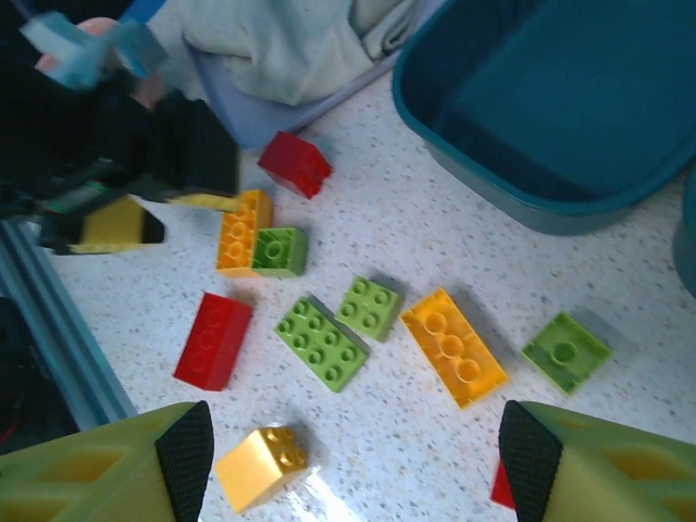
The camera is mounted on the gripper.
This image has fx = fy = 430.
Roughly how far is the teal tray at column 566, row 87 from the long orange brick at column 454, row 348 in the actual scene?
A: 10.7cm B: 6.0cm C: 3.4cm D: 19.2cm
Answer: D: 19.2cm
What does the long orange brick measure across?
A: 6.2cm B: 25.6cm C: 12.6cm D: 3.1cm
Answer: D: 3.1cm
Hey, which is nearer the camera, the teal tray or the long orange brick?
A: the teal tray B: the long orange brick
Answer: B: the long orange brick
